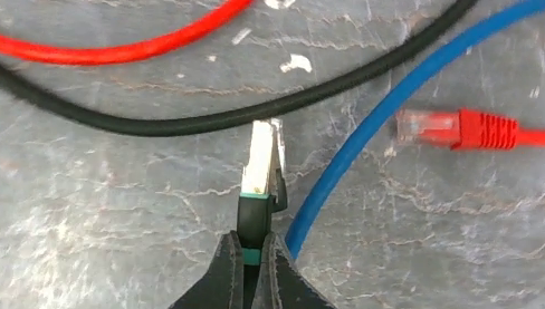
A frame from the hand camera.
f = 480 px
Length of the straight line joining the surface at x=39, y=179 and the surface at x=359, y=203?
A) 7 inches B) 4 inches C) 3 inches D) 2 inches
B) 4 inches
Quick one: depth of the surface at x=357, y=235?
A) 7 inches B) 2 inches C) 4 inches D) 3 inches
A) 7 inches
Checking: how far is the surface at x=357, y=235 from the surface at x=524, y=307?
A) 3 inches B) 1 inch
A) 3 inches
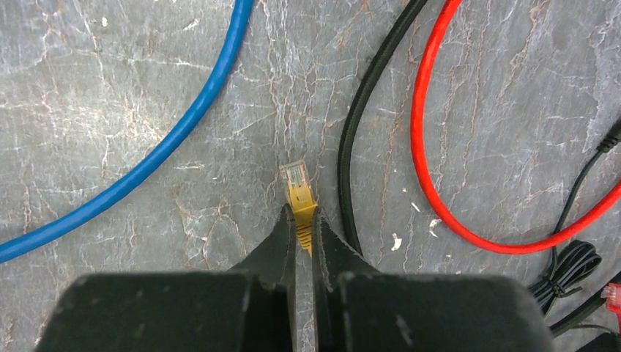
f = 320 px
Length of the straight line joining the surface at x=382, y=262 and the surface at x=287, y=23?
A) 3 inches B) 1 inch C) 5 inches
C) 5 inches
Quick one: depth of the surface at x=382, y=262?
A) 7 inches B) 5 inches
A) 7 inches
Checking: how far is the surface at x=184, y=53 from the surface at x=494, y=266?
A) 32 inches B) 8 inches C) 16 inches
B) 8 inches
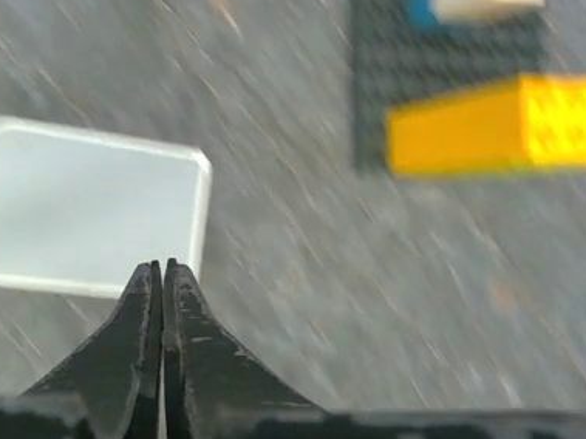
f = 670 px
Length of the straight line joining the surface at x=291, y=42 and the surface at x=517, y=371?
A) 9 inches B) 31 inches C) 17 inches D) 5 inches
A) 9 inches
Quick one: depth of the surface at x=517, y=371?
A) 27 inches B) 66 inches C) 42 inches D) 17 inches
D) 17 inches
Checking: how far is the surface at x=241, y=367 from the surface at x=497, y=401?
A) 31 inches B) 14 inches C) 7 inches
B) 14 inches
